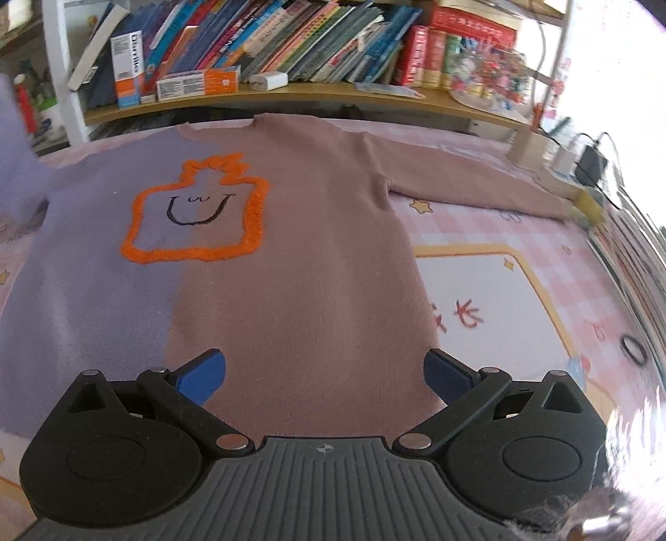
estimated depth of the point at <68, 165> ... 36.2 cm.
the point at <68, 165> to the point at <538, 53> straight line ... 94.7 cm.
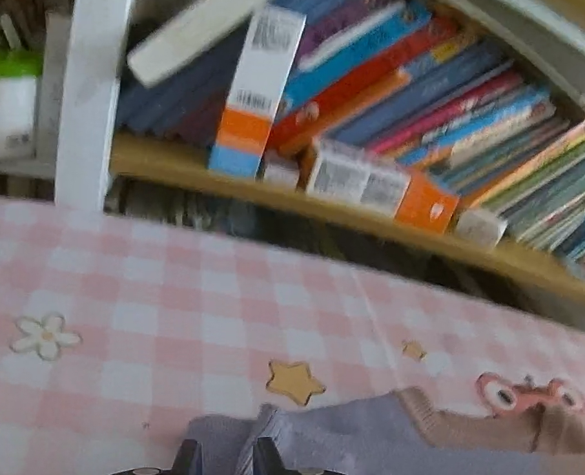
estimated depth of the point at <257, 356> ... 27.4 cm.
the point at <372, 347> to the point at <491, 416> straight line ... 9.8 cm.
